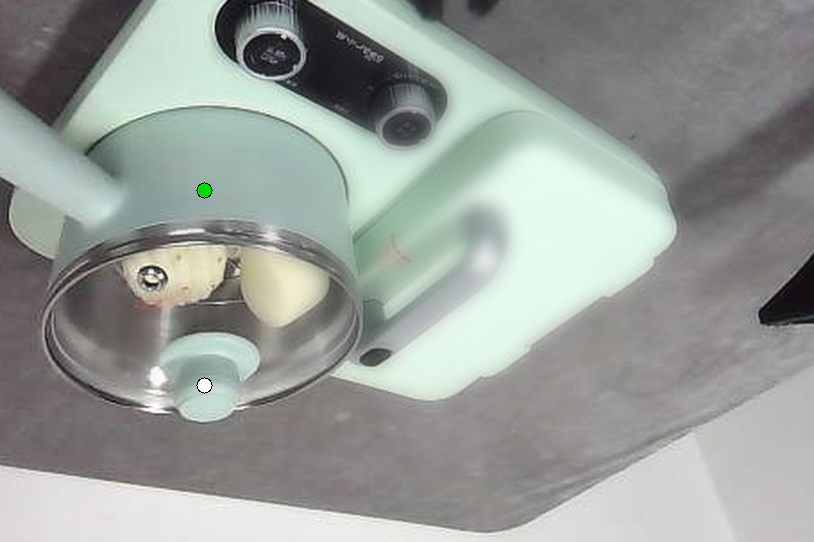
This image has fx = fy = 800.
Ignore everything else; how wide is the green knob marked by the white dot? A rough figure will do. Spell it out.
Thirty-nine millimetres

